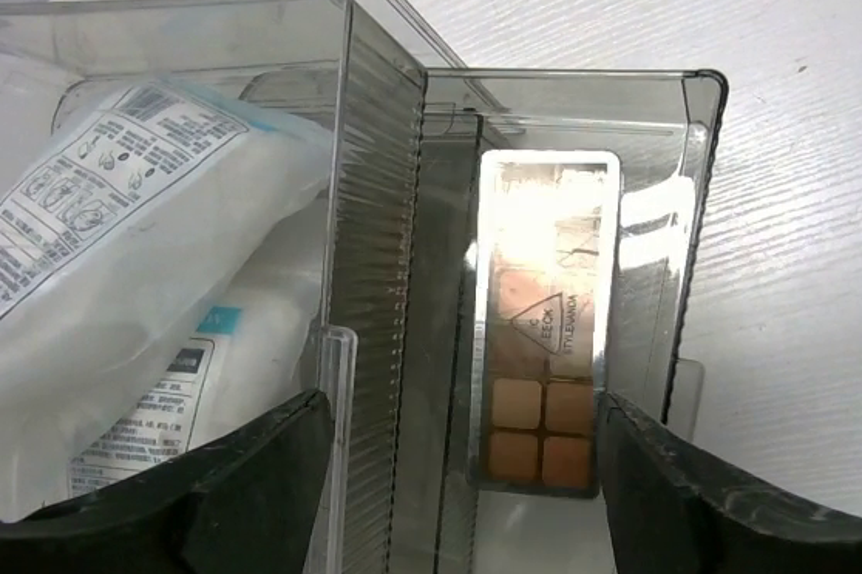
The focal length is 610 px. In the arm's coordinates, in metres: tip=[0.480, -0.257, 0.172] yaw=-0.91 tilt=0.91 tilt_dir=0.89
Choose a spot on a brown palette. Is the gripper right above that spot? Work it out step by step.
Brown palette: pixel (539, 315)
Going straight down, the gripper lands at: (534, 378)
Error right in the image ~ 0.003 m
Error up in the image ~ 0.025 m
Image right, in the arm's axes = (cos(yaw), sin(yaw)) = (cos(-0.91), sin(-0.91)) = (0.614, -0.790)
Image up, in the arm's axes = (-sin(yaw), cos(yaw)) = (0.790, 0.614)
Move = error right * image right + error up * image up = 0.003 * (0.614, -0.790) + 0.025 * (0.790, 0.614) = (0.022, 0.013) m
New position = tip + move = (0.480, -0.257) + (0.022, 0.013) = (0.502, -0.244) m
Length of the move = sqrt(0.022**2 + 0.013**2) = 0.026 m
Lined up (within 0.02 m)? 0.026 >= 0.02, so no
